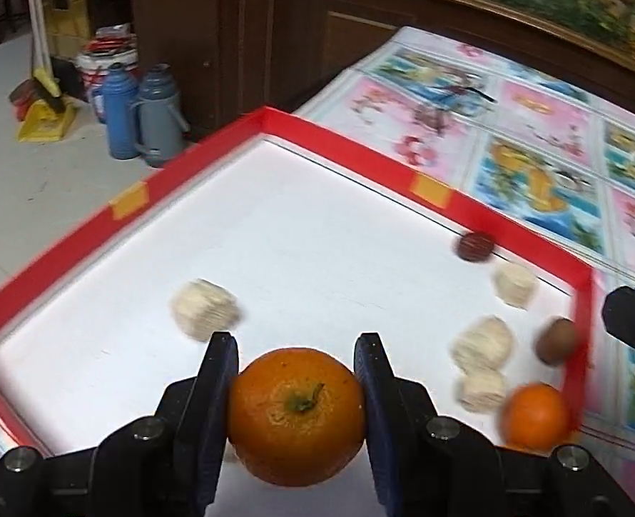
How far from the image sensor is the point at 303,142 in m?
0.314

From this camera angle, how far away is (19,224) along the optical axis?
1275 mm

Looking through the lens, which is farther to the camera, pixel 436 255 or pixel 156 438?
pixel 436 255

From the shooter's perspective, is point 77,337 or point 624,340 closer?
point 624,340

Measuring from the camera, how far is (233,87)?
1.462 m

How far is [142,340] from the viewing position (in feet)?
0.650

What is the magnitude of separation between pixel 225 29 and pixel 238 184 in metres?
1.259

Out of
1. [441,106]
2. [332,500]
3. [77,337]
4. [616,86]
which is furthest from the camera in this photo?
[616,86]

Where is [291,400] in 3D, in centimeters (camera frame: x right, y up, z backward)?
(-0.5, -3.1, -9.3)

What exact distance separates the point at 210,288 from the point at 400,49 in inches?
18.41

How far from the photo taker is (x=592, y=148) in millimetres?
435

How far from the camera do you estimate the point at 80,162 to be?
154.1cm

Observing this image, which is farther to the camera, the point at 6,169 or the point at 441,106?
the point at 6,169

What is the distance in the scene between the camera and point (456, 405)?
0.199 m

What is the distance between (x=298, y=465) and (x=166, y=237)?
0.186 meters

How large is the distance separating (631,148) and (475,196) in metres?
0.304

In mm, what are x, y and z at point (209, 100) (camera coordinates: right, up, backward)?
(-388, 569, -1483)

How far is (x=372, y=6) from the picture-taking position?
1.177m

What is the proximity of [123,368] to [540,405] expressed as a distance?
191 mm

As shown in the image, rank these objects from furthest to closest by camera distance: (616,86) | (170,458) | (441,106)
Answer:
(616,86), (441,106), (170,458)

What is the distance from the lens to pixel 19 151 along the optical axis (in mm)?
1552

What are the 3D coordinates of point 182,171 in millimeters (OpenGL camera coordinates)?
(-84, 54, -262)

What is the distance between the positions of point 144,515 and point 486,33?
4.363 feet
